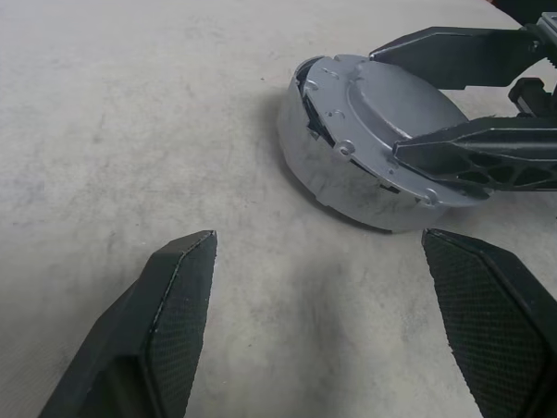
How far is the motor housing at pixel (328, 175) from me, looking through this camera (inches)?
5.3 inches.
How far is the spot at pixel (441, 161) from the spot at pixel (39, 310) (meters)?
0.130 meters.
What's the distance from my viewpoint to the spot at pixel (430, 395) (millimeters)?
115 millimeters.
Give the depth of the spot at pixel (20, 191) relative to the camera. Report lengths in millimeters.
111 millimeters.
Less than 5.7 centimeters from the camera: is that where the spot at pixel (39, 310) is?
No.
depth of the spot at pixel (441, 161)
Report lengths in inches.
4.9 inches.
